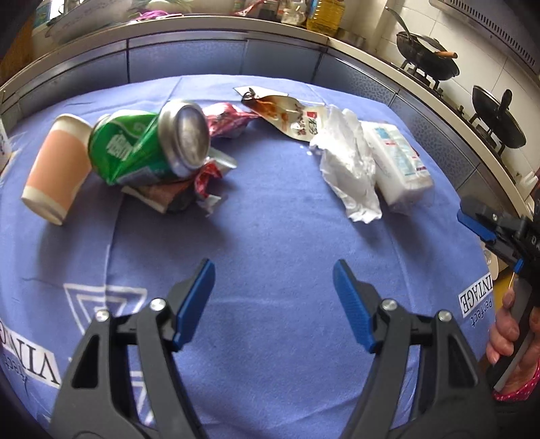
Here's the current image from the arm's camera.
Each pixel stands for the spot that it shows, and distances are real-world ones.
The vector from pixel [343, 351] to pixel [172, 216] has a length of 16.8 centimeters.
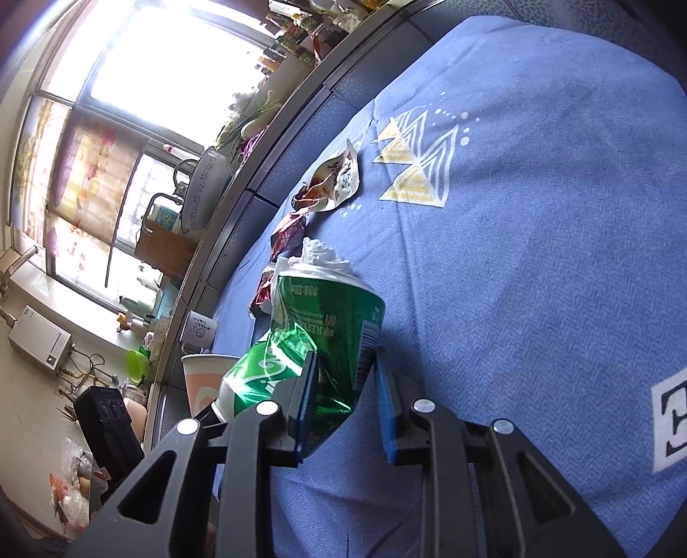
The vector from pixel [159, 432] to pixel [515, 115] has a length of 149.2 centimeters.
